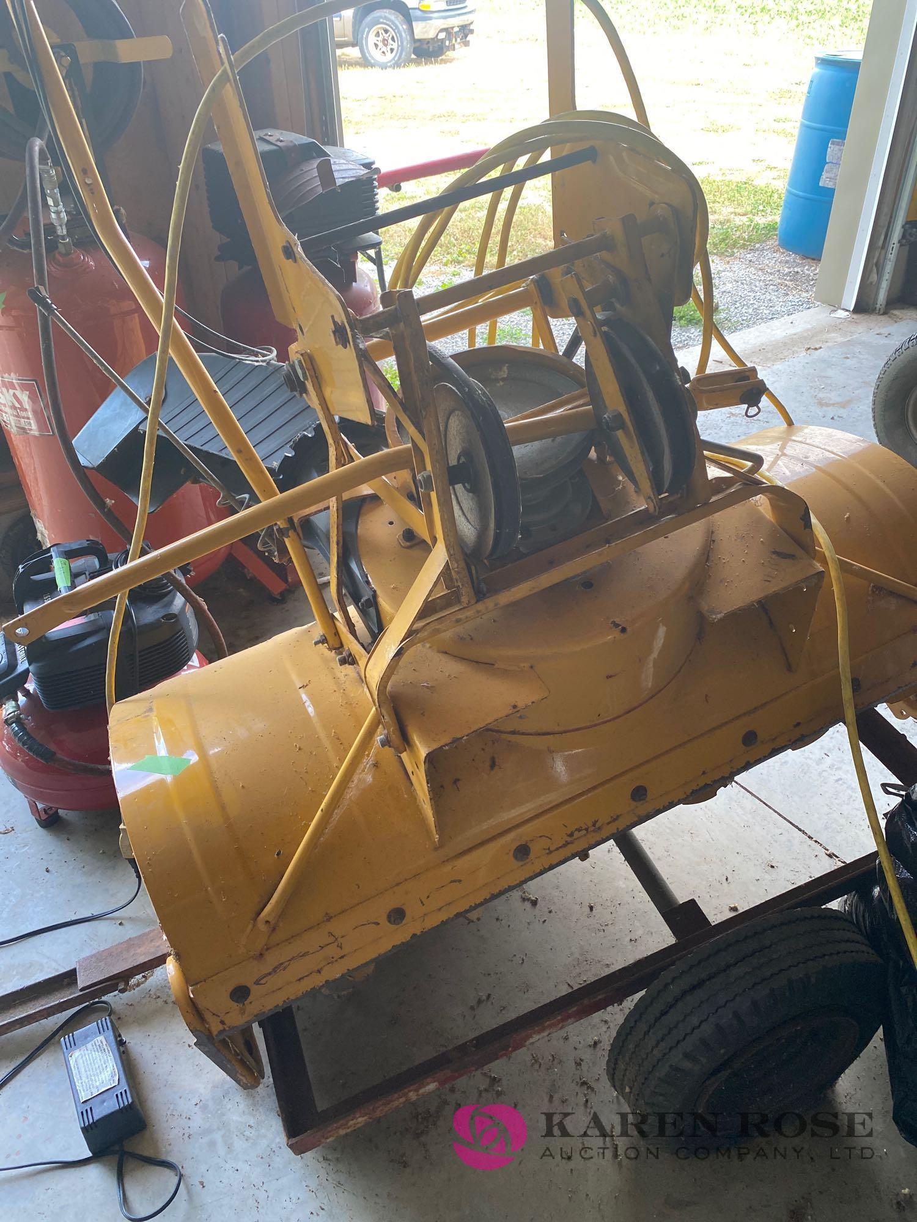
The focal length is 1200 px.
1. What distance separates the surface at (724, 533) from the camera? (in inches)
69.7 inches
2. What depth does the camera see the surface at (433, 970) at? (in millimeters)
2103 millimeters
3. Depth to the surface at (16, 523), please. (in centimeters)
307.7 centimeters
